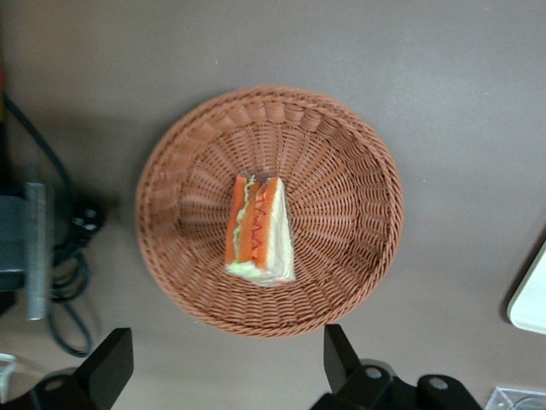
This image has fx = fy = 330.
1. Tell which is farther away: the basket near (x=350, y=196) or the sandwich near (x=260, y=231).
basket
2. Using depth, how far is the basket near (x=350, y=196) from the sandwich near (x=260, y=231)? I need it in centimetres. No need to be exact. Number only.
14
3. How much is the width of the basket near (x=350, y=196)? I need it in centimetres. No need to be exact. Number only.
29
